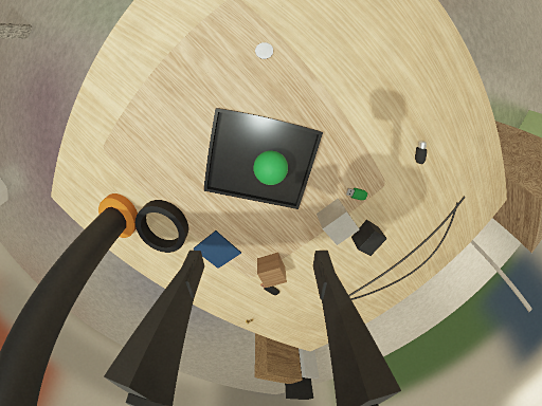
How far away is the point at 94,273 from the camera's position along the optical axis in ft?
5.752

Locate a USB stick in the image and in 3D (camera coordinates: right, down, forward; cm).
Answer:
(357, 194), at (14.3, -1.5, 33.6)

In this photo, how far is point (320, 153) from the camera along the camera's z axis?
0.314 metres

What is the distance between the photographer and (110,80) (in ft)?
0.786

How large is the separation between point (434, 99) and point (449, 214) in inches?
10.59

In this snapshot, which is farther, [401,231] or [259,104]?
[401,231]

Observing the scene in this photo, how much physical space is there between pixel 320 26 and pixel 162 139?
28.7 centimetres

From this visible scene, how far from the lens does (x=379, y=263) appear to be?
0.437m

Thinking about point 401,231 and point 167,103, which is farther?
point 401,231

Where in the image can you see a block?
(337, 222)

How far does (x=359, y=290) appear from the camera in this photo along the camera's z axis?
1.540ft

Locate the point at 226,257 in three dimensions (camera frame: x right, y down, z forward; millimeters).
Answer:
(-87, 105, 399)

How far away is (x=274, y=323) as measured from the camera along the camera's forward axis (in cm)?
53.0

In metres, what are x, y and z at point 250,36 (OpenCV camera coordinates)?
(-0.028, -0.226, 0.230)

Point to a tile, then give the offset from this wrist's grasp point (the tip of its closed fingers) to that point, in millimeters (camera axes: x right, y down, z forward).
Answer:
[217, 250], offset (-91, 49, 244)

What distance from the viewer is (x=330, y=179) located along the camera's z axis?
1.096 ft

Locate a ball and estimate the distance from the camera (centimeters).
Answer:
[270, 167], 27.1 centimeters

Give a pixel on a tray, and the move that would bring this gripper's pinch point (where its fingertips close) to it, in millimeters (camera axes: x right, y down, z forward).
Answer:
(242, 148), offset (-31, -119, 158)

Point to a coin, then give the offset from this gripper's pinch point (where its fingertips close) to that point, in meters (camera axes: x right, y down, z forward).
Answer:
(264, 51), offset (0.000, -0.244, 0.094)

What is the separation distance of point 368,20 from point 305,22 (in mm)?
101

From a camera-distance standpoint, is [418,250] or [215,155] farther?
[418,250]

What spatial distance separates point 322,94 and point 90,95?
0.386m

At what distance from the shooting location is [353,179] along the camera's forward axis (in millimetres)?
335
